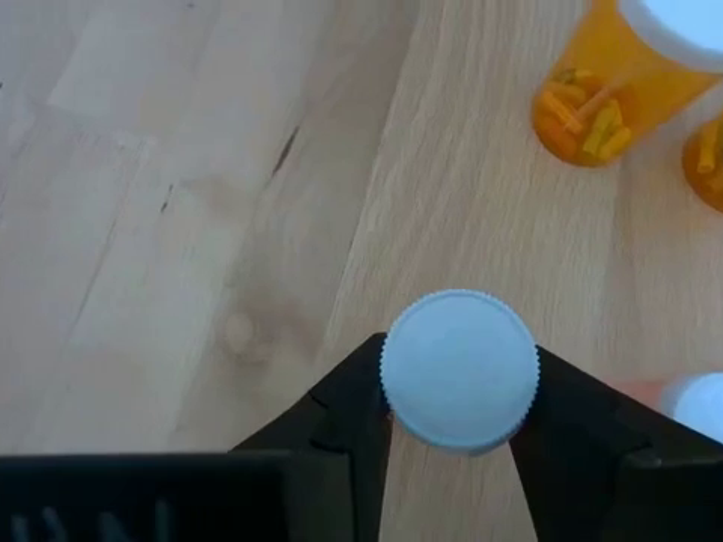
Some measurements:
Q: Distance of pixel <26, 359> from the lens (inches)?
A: 7.4 inches
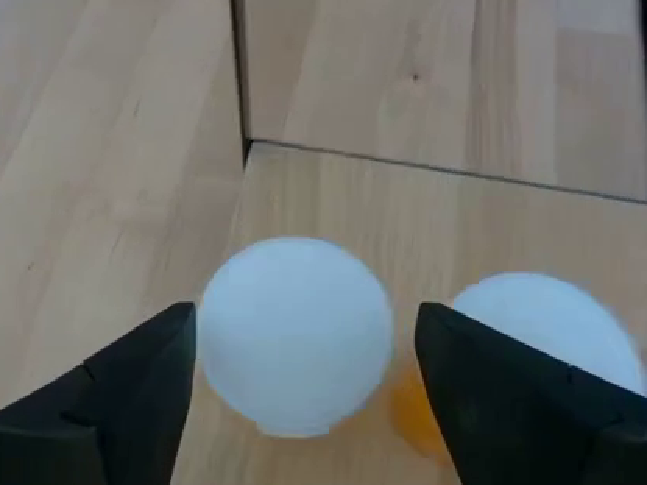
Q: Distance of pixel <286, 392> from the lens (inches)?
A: 4.4 inches
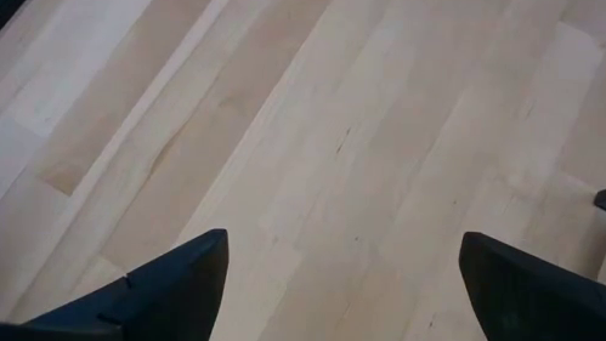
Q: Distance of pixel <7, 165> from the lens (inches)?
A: 12.9 inches
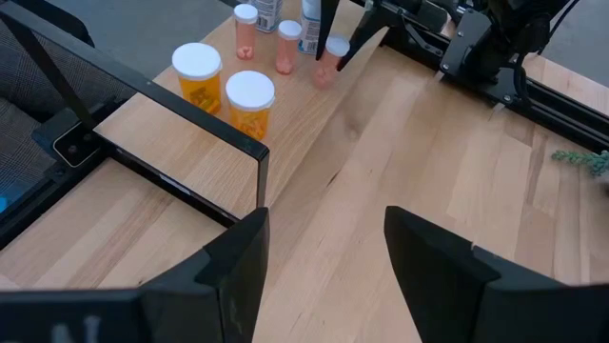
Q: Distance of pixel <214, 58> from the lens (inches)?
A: 11.8 inches
